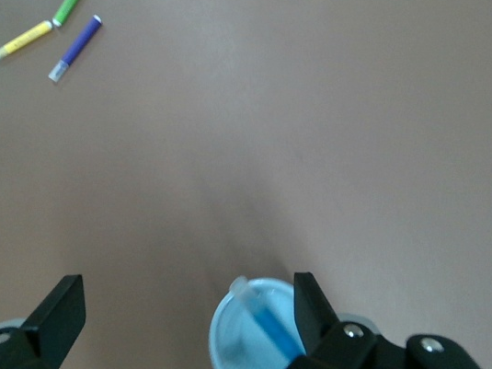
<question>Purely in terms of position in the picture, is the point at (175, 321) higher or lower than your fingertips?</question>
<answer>In the picture, the point at (175, 321) appears lower than the fingertips.</answer>
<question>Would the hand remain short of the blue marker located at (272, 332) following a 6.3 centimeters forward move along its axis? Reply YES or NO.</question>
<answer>YES</answer>
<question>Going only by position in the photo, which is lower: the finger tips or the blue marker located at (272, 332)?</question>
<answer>In the photo, the blue marker located at (272, 332) appears lower than the finger tips.</answer>
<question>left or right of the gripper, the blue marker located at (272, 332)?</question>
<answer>I'd say right.</answer>
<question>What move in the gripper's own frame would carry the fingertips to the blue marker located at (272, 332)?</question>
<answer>You'd move 6.3 centimeters right, 11.0 centimeters down and 12.3 centimeters forward.</answer>
